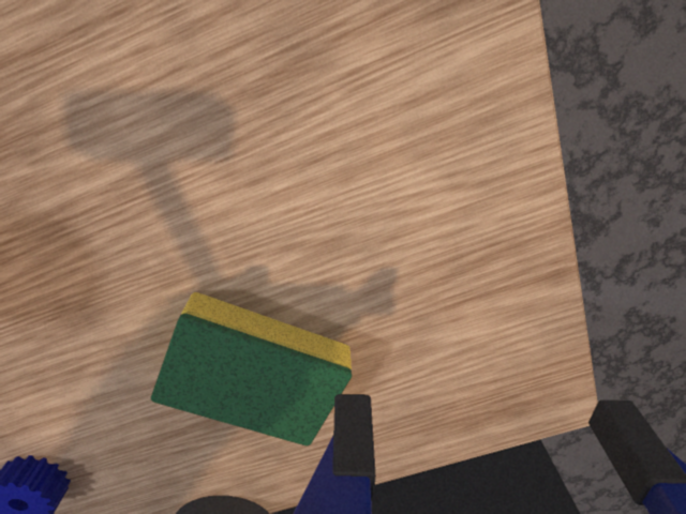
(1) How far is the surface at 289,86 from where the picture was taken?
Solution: 21.3 cm.
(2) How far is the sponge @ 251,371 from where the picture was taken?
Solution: 25.8 cm.
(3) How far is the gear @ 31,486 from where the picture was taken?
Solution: 31.2 cm.
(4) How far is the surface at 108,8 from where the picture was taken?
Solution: 19.6 cm.
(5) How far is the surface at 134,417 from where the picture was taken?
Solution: 31.2 cm.
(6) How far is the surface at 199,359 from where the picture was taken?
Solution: 25.2 cm.
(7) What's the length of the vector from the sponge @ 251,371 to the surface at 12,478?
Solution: 21.3 cm.
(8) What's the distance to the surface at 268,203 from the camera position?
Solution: 24.1 cm.
